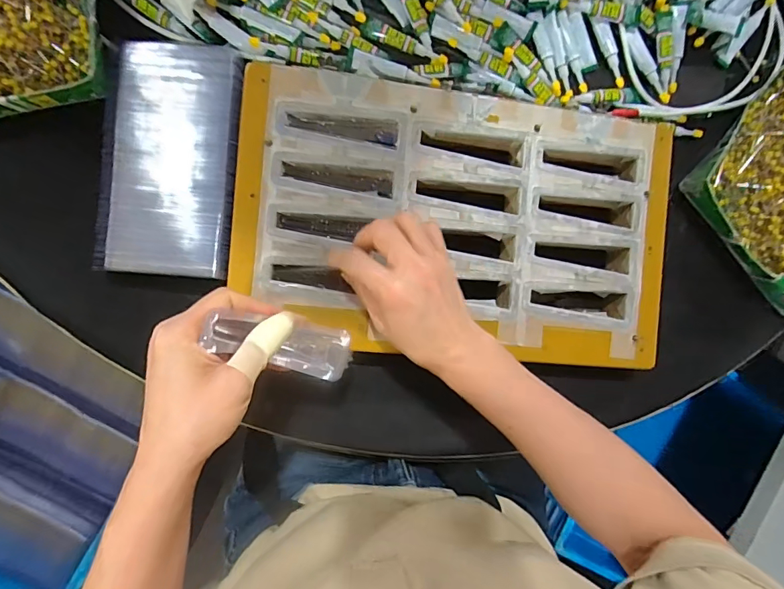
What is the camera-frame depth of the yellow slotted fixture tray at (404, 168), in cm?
40.7
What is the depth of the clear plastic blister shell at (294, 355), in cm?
30.4
